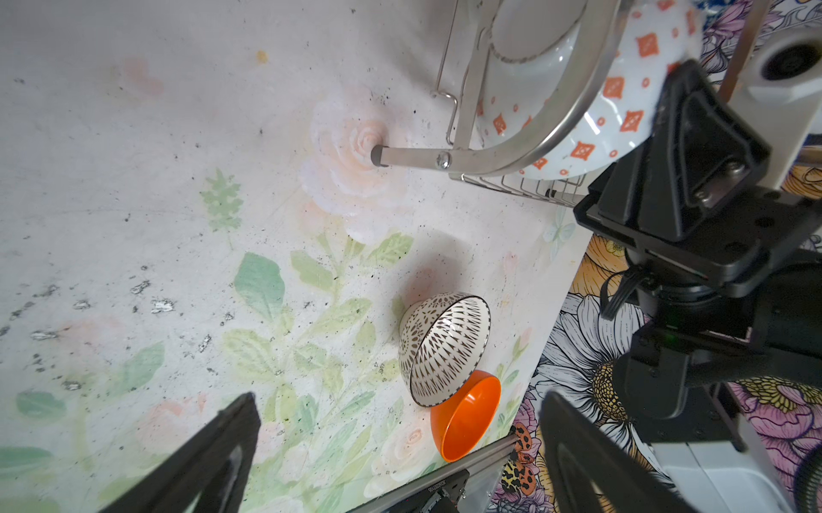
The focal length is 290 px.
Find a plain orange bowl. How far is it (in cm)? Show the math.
Location: (466, 417)
Edge pixels: (434, 442), (501, 387)
Size in the image = sqrt((501 - 434)**2 + (442 - 387)**2) = 87 px
Real size ~ 11.6 cm
Depth = focal length * real size / size in the image = 290 * 11.6 / 87 = 38.7 cm
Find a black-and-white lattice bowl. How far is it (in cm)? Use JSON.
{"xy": [445, 346], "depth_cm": 33.6}
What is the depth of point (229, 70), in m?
0.162
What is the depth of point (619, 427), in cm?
57.5
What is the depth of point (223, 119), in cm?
16.7
